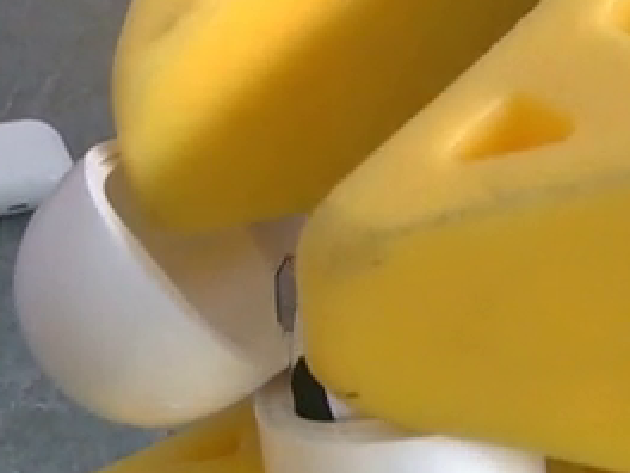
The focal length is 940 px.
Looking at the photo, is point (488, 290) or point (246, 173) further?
point (246, 173)

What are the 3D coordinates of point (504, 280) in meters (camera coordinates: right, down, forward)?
(0.010, 0.002, 0.052)

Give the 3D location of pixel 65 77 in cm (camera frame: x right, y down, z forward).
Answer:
(-12.7, -8.2, 48.9)

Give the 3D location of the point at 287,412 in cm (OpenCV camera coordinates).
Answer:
(-0.2, 1.2, 6.7)

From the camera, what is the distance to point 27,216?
427mm

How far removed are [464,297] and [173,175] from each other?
0.027 m

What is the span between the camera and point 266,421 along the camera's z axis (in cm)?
6.6

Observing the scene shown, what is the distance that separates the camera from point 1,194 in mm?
408

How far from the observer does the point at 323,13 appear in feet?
0.244

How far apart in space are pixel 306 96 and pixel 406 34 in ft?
0.039

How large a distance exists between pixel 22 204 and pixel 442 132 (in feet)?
1.266

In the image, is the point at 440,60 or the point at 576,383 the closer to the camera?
the point at 576,383

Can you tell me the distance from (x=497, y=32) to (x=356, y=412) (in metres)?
0.044

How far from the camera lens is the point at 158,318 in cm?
6.3

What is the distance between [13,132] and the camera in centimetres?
42.5

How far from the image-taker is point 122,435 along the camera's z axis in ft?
1.232

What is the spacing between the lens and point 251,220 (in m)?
0.081

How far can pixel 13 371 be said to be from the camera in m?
0.378
